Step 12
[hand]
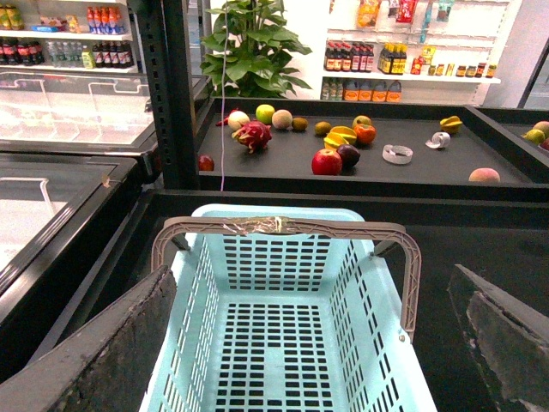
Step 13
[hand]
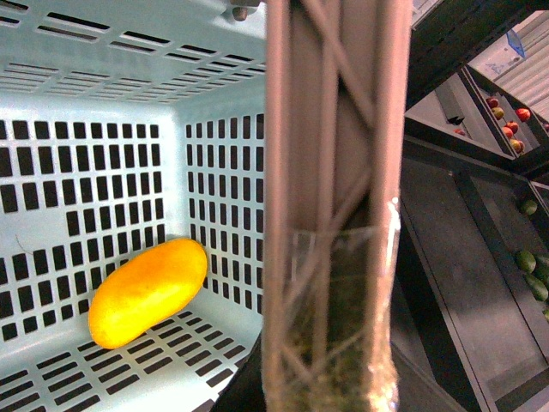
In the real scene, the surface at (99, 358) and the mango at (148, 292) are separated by 0.062 metres, point to point.
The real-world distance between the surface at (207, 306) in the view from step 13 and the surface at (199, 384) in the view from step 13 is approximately 0.094 metres.
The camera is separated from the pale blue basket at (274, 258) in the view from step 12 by 0.641 metres.
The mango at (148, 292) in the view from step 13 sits 0.280 metres from the camera.
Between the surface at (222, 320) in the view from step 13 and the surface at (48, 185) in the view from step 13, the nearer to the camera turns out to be the surface at (48, 185) in the view from step 13.
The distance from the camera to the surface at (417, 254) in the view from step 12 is 0.366 metres.
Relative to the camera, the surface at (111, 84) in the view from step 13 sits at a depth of 0.232 metres.
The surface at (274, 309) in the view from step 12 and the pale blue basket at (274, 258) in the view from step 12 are 0.102 metres apart.
